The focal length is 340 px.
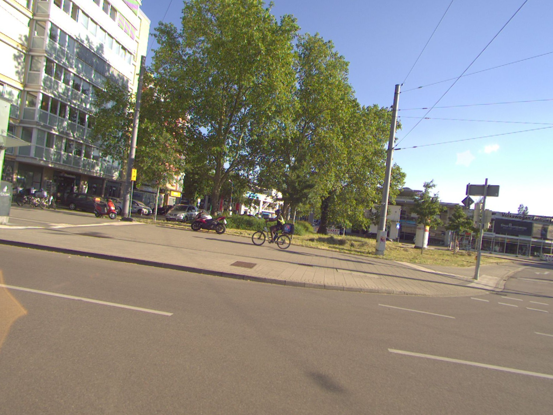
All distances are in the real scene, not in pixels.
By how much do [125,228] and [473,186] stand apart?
1685 centimetres

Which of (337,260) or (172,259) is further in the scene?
(337,260)

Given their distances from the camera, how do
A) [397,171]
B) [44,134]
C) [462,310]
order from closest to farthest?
[462,310], [44,134], [397,171]

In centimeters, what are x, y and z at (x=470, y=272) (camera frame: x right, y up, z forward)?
(1079, -345, 1850)

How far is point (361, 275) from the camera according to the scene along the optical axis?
11597mm

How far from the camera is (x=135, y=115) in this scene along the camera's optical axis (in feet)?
76.8

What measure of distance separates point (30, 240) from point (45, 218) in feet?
28.5

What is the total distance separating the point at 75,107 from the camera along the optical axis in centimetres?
3094

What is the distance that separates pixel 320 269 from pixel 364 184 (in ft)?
112

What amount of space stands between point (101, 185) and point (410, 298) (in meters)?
37.2

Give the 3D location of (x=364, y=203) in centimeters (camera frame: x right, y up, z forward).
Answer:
(964, 43, 3711)

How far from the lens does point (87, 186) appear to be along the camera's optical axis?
116ft

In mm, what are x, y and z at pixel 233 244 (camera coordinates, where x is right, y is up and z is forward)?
(-1963, -1654, 15826)

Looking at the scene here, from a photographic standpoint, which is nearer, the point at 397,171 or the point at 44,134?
the point at 44,134

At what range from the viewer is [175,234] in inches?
654

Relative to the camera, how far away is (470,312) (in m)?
7.72

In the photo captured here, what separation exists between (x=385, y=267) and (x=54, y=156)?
28.3 m

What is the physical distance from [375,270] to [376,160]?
85.9 feet

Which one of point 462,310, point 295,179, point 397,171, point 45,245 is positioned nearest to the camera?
point 462,310

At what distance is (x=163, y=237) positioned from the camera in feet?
49.4

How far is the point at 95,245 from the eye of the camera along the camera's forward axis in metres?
10.2

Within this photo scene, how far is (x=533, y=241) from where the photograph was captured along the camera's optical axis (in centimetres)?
5983
